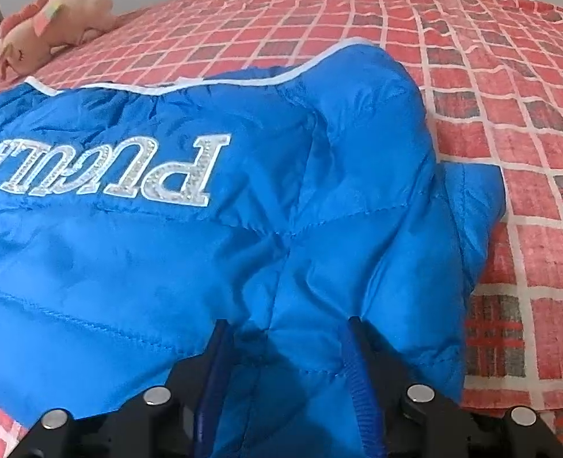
Depth estimate for the spot at x=28, y=411, please. Answer in millimeters.
=> Estimated at 106 millimeters.
Depth of the spot at x=247, y=253 from the viewer? Answer in millimeters.
=> The spot at x=247, y=253 sits about 146 millimeters away.
I want the one farther from the camera, the spot at x=372, y=326 or the spot at x=188, y=59.
=> The spot at x=188, y=59 is farther.
How far does the spot at x=222, y=248 lie from the point of view of this shot? Answer in millimeters.
=> Maybe 147 millimeters.
